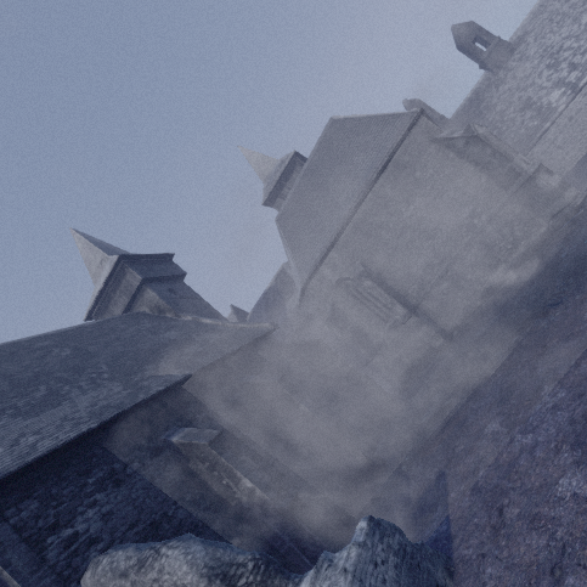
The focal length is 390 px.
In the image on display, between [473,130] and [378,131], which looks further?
[378,131]

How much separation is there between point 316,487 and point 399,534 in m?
6.64

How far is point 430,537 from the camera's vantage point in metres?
7.09

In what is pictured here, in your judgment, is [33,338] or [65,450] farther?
[33,338]

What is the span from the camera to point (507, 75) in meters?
29.1

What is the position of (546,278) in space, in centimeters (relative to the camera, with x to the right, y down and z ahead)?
(848, -46, 1268)

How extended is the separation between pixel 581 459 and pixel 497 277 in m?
13.4

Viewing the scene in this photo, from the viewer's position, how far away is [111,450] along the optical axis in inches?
362

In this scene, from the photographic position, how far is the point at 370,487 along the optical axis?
12.6m

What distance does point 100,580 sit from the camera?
6337mm

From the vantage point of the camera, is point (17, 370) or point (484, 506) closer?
point (484, 506)

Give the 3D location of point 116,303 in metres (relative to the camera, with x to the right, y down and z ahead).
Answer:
(-9.24, 0.59, 20.91)

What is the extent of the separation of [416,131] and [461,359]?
10.0 m

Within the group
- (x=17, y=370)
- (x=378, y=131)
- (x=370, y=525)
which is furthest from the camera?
(x=378, y=131)

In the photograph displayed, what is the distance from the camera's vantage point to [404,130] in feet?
57.4

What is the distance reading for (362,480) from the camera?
1293cm

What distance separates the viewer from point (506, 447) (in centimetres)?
714

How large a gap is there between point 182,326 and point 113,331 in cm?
298

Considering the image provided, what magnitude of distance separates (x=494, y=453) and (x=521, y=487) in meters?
1.54

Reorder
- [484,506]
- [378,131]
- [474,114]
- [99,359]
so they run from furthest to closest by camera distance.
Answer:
[474,114] > [378,131] > [99,359] > [484,506]

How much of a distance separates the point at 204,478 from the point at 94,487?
262cm

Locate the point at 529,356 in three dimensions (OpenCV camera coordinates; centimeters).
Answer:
(590, 159, 931)

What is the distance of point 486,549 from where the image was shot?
5494 millimetres
